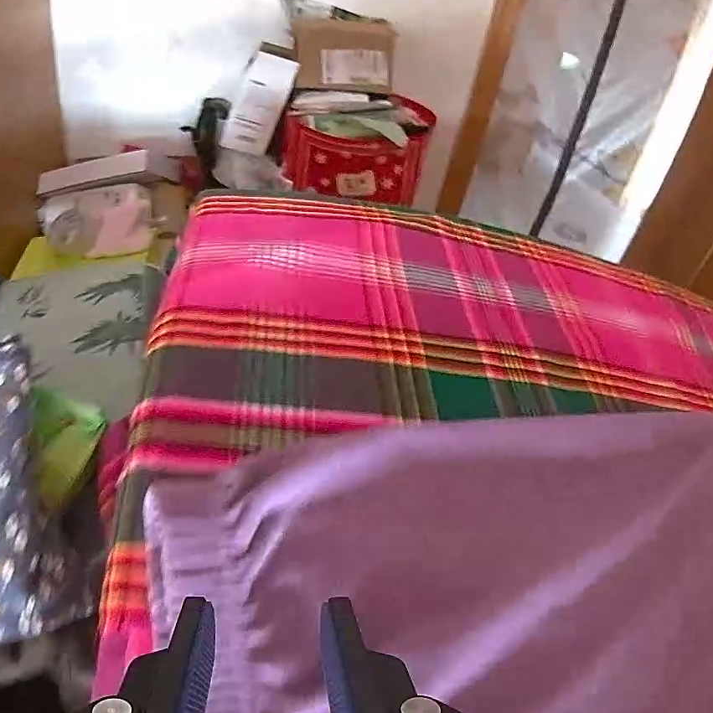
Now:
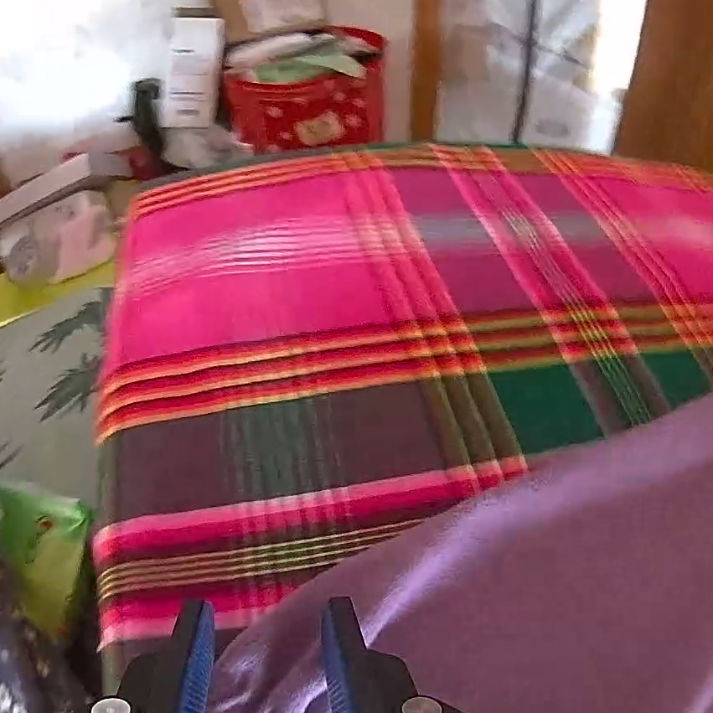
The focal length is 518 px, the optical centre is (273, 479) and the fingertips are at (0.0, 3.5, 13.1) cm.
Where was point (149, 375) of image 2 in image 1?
[196, 317]
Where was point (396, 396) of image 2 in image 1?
[360, 367]
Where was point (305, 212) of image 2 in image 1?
[328, 240]
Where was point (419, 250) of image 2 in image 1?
[401, 285]
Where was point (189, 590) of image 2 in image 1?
[197, 450]
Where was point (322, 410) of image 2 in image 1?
[309, 364]
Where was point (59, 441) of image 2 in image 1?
[85, 372]
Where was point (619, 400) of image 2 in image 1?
[521, 407]
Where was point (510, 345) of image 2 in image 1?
[449, 357]
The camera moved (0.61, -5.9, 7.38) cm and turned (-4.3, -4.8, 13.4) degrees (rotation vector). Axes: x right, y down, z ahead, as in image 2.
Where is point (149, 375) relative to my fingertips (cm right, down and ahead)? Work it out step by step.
Same point in image 1: (196, 317)
Lens distortion: too large to triangulate
Depth by eye ≈ 19.2 cm
Right of the camera ≈ -4.8 cm
Down from the camera ≈ -4.0 cm
From the fingertips = (right, down, depth) − fingertips = (-4.8, -4.0, 19.2) − (0.0, 3.5, 13.1) = (-4.8, -7.5, 6.1) cm
Would the fingertips close on that exact spot? no
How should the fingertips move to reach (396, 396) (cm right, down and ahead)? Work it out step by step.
Same point in image 1: (360, 367)
Lens distortion: small
Corrected for the turn = (360, 367) rotated by (4.3, 4.8, -13.4) degrees = (373, 301)
Shift in y = 301 − 396 = -95 px
Pixels from centre = 301 − 479 = -178 px
Depth = (focal length × move down − pixels from centre × move ahead) / shift = (518 × (-5.9) − (-178) × 7.38) / (-95) = (-3056.2 − (-1313.64)) / (-95) = -1742.56 / (-95) = 18.3 cm
Right of the camera = (x − centre x) × depth / focal length = (396 − 273) × 18.3 / 518 = 4.3 cm
Down from the camera = (y − centre y) × depth / focal length = (396 − 479) × 18.3 / 518 = -2.9 cm
From the fingertips = (right, down, depth) − fingertips = (4.3, -2.9, 18.3) − (0.0, 3.5, 13.1) = (4.3, -6.4, 5.2) cm
Would the fingertips close on that exact spot? no
